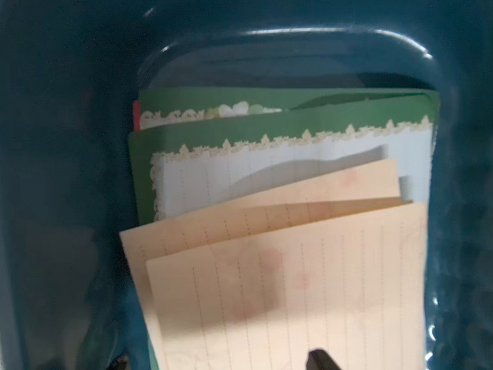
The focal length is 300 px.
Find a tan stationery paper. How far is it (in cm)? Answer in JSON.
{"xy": [268, 296], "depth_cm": 11.1}
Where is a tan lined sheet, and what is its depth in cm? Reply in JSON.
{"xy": [333, 194], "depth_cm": 10.9}
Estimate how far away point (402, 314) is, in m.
0.122
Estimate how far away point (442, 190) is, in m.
0.124
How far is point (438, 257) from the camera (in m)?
0.131
